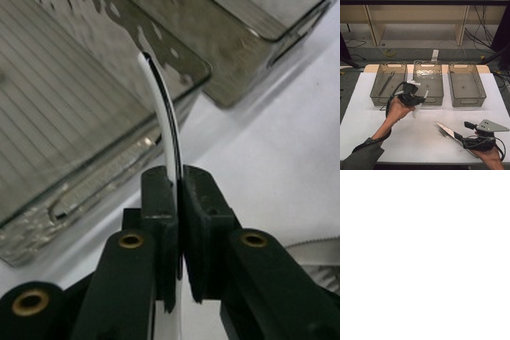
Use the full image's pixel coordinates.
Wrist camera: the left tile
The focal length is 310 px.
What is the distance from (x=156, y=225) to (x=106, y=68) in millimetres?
211

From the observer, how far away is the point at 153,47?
0.203 metres

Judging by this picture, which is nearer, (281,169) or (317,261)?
(317,261)

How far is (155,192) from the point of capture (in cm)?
9.3

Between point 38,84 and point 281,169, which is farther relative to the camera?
point 281,169

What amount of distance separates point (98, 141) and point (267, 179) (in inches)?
5.35

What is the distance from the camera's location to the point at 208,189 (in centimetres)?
9.1

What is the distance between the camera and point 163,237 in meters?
0.078

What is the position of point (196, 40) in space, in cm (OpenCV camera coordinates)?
(2.0, -10.1, 24.1)

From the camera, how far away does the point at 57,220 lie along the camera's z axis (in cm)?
16.5

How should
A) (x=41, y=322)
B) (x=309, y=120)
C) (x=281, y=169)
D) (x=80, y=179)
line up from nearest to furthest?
(x=41, y=322)
(x=80, y=179)
(x=281, y=169)
(x=309, y=120)

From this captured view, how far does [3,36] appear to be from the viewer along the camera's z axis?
0.250 meters

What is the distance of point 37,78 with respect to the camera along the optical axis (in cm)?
24.0

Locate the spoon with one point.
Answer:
(164, 106)

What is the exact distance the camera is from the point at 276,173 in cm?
25.6

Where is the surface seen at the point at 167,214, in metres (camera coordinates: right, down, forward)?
(-0.001, 0.012, 0.080)

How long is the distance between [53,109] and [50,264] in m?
0.115
